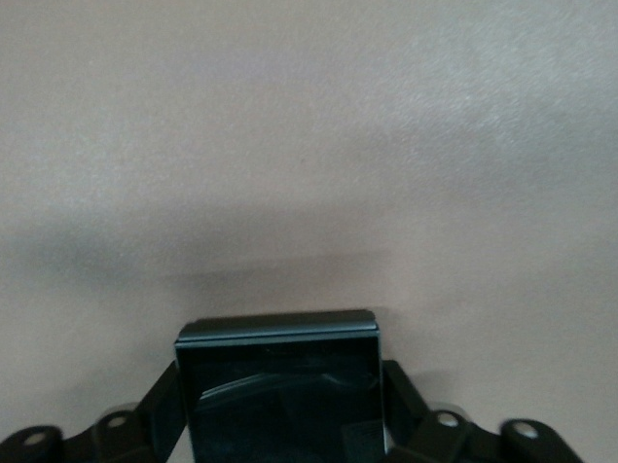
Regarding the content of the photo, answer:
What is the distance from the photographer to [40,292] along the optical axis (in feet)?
0.474

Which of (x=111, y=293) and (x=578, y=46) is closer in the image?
(x=578, y=46)

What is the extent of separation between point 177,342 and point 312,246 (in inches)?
2.30

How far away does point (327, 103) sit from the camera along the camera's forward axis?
0.129 m

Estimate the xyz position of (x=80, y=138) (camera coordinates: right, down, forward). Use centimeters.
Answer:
(-8.2, -3.4, 13.5)

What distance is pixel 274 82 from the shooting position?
129mm

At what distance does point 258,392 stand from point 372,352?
0.042m

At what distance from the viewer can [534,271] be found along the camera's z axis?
5.23 inches

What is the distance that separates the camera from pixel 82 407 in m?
0.151

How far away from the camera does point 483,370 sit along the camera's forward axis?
0.457ft

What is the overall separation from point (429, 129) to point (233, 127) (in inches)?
2.67

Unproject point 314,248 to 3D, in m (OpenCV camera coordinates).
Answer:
(0.002, 0.006, 0.136)

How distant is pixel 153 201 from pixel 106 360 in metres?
0.067

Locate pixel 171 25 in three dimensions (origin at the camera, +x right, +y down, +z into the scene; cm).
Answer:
(-4.7, -7.0, 12.8)

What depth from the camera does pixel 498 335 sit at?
0.137 metres

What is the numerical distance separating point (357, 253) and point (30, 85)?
0.131 m

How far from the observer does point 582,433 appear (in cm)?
14.0

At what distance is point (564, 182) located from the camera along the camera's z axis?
0.128m

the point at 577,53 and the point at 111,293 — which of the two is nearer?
the point at 577,53
